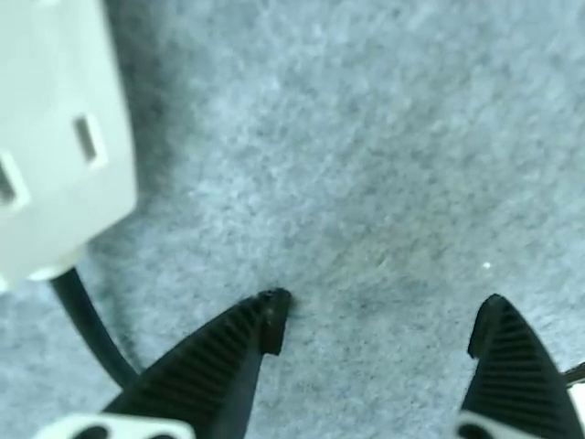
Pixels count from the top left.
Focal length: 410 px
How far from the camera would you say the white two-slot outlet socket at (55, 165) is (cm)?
5.2 cm
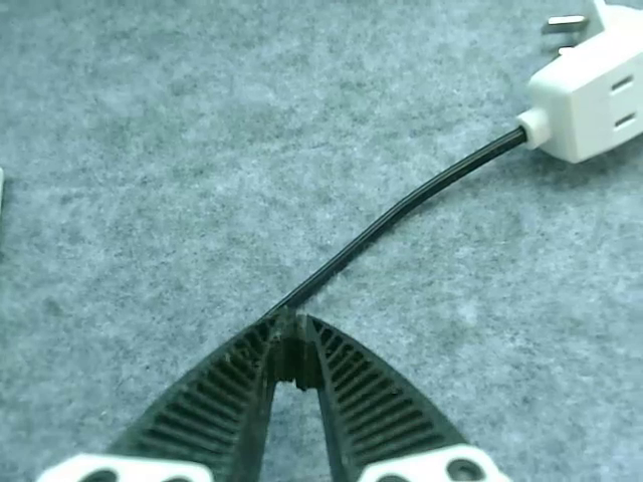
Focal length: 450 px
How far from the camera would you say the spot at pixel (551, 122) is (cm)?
13.8 cm
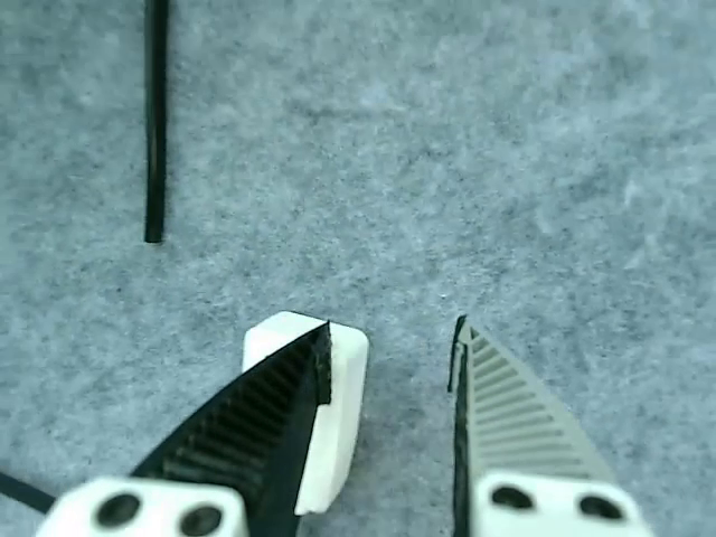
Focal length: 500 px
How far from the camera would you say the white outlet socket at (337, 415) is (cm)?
13.3 cm
